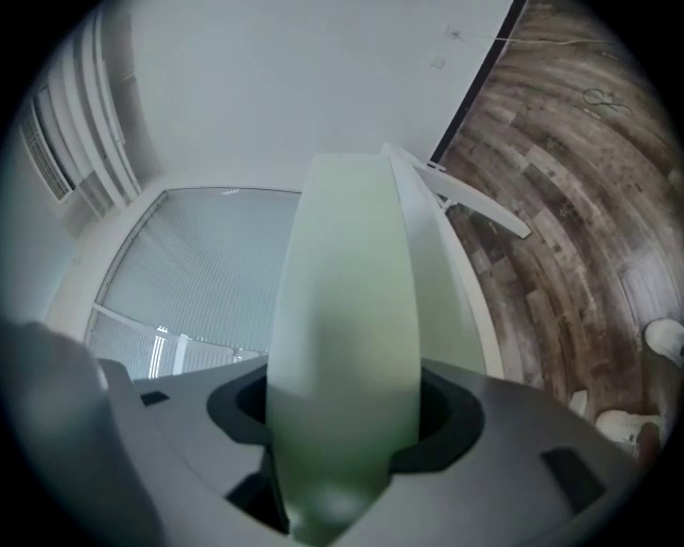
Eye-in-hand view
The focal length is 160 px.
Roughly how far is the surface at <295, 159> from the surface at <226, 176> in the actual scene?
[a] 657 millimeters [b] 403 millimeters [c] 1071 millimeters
a
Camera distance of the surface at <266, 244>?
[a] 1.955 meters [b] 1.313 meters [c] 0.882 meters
c
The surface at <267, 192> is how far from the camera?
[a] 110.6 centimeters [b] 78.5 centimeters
a
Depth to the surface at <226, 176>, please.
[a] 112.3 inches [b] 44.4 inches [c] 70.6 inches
b
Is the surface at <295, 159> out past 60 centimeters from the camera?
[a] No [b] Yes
b
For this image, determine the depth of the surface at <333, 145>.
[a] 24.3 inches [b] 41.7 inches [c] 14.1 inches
b
